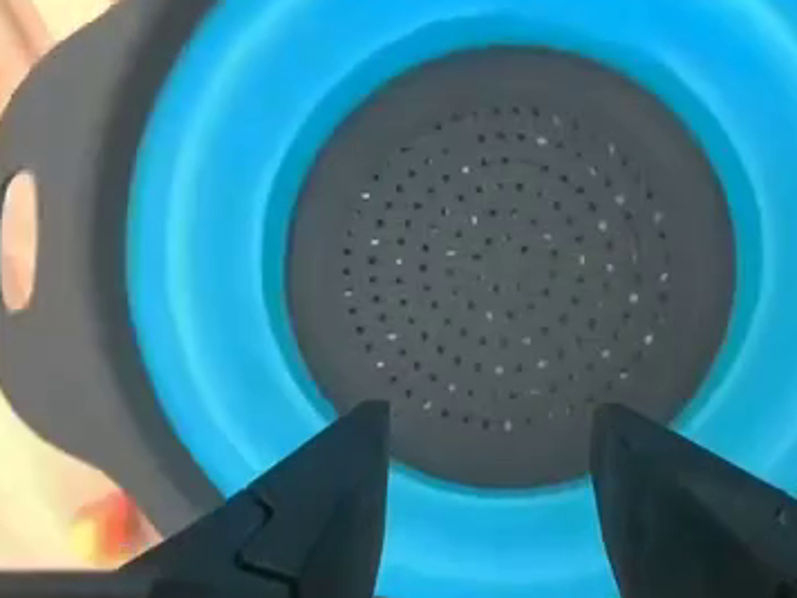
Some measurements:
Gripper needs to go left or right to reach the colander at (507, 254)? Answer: From what I can see, right.
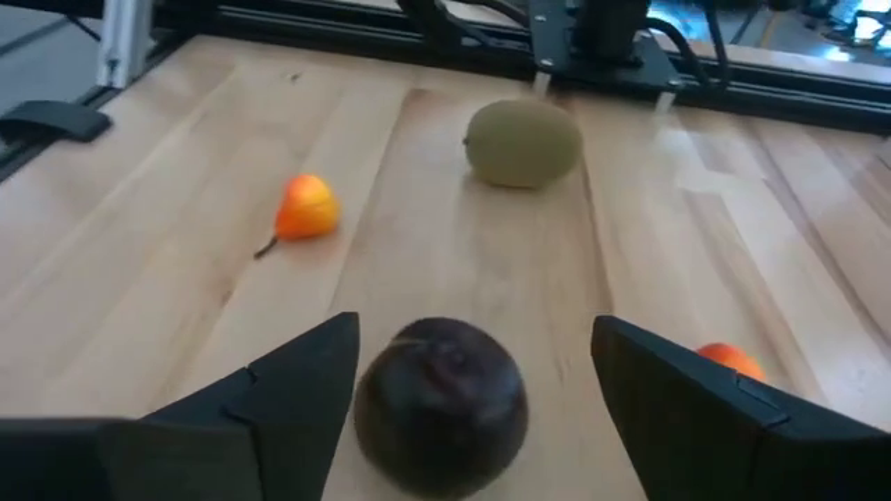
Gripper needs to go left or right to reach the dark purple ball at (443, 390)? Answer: From what I can see, left.
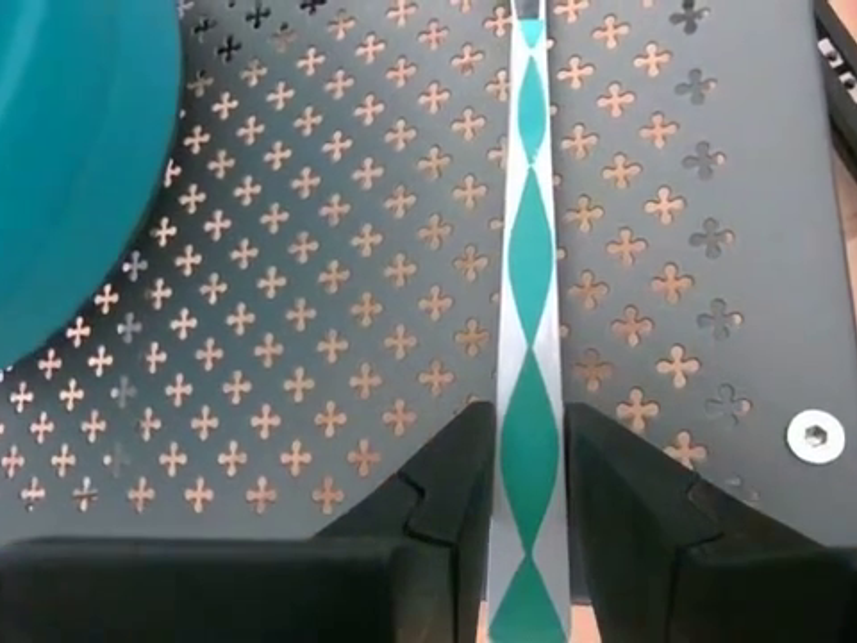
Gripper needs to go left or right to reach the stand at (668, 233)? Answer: From what I can see, right.
